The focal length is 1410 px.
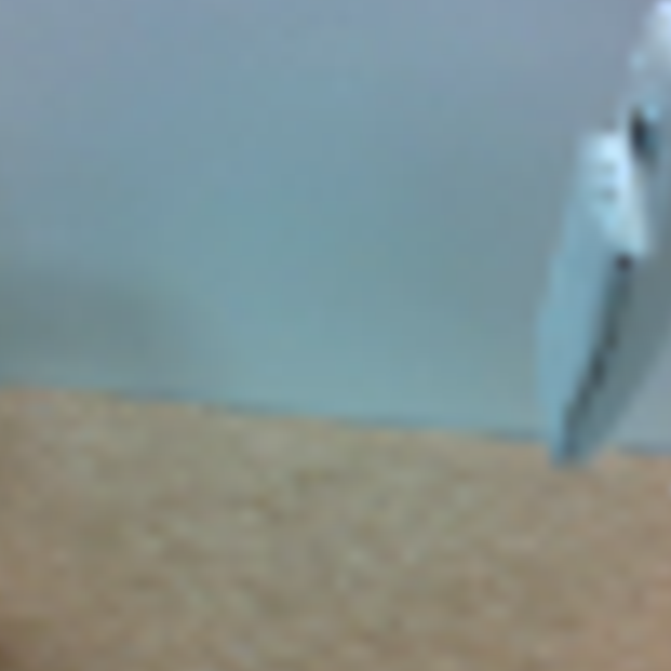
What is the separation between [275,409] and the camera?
0.532 metres

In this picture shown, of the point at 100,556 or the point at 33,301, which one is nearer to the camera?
the point at 100,556

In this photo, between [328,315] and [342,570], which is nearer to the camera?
[342,570]

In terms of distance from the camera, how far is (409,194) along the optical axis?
48.3 cm

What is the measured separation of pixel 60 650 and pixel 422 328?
17.3 centimetres

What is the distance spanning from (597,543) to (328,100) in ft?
0.558

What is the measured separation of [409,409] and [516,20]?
149 millimetres

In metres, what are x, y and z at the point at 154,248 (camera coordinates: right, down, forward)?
(-0.066, -0.032, 0.512)

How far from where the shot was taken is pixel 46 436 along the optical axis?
0.520m

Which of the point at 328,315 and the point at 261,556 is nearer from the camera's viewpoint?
the point at 261,556

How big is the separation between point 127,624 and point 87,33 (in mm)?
197

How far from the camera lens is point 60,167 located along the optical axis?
0.503 m

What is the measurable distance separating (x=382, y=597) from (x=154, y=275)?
0.505 ft

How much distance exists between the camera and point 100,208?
1.667 ft

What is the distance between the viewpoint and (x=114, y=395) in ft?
1.780

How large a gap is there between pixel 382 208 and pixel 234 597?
0.470ft

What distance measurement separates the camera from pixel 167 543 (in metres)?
0.464

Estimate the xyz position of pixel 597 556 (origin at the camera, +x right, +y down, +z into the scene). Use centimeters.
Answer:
(8.3, 7.1, 45.2)

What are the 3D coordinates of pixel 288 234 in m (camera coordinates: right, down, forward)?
(-0.017, -0.036, 0.499)

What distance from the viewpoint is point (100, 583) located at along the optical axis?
447mm

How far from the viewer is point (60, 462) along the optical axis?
50.5 centimetres
